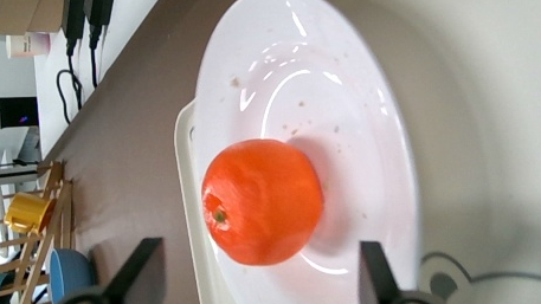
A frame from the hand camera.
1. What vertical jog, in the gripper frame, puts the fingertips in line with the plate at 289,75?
up by 55 millimeters
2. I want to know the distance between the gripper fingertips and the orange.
89 millimeters
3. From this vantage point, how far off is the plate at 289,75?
314 millimeters
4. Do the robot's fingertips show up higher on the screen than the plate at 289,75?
no
